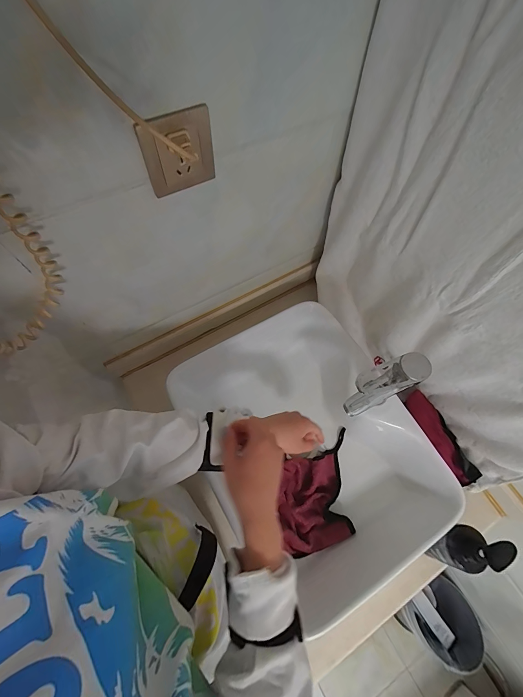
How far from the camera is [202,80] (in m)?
0.356

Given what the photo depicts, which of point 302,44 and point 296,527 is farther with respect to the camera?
point 296,527

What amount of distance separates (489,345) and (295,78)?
450 millimetres

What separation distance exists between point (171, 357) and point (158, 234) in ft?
1.128

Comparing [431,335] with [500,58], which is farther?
[431,335]

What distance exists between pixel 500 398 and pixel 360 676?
1231 mm

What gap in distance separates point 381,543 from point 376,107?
0.682 m

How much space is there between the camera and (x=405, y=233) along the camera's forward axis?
0.481 metres

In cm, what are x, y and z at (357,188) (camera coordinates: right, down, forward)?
(16.3, -27.3, 51.4)

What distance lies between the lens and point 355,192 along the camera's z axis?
1.711 ft

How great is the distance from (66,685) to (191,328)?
22.94 inches

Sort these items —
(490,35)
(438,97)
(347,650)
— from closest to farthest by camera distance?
(490,35) < (438,97) < (347,650)

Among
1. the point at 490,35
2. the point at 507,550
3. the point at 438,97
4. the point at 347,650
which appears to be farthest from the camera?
the point at 347,650

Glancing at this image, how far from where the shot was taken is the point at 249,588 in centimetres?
27.5

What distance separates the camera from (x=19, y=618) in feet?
0.612

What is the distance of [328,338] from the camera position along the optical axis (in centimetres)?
64.0

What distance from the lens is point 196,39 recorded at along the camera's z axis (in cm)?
29.5

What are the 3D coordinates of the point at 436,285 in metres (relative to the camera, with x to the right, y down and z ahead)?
(0.272, -0.098, 0.470)

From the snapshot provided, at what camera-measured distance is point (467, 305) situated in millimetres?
445

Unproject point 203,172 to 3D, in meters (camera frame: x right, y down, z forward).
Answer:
(-0.077, -0.234, 0.403)

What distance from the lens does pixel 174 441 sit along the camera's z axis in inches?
15.18

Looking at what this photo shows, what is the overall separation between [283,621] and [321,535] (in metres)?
0.320

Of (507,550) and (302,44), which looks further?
(507,550)
